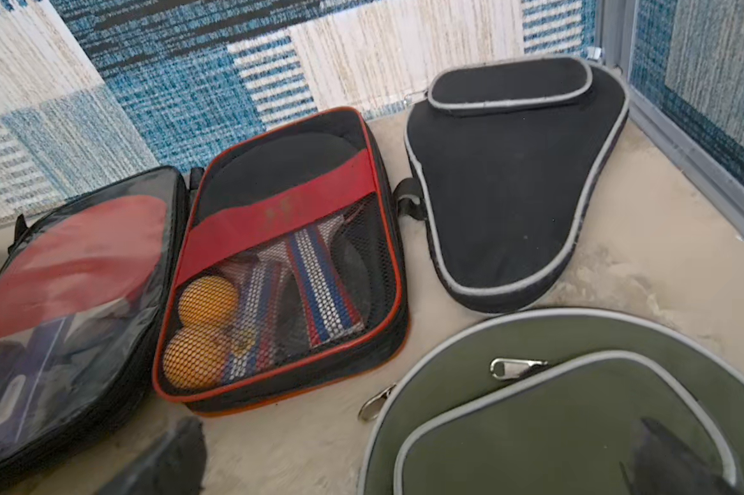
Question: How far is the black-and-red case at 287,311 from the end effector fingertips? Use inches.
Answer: 8.4 inches

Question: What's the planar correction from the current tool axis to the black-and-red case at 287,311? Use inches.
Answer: left: 3.5 inches, then down: 3.9 inches

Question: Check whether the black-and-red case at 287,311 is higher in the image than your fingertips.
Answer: yes

